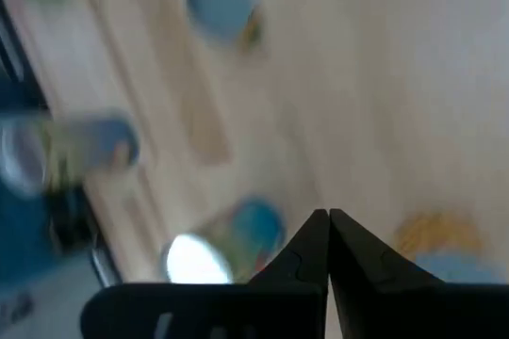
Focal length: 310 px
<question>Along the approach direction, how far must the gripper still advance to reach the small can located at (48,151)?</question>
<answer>approx. 15.3 cm</answer>
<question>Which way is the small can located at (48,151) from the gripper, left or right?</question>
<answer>left</answer>
